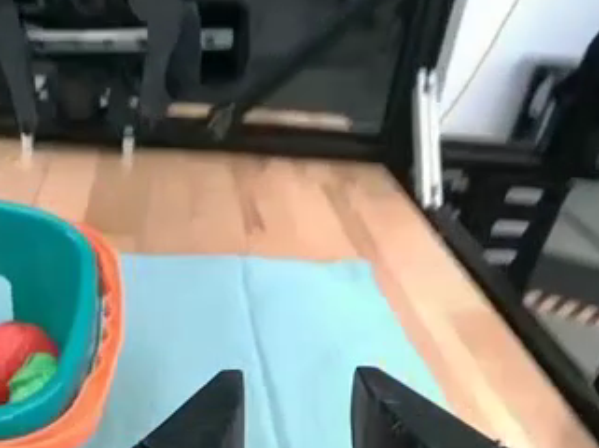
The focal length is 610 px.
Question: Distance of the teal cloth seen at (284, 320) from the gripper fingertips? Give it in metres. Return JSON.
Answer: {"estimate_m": 0.320}

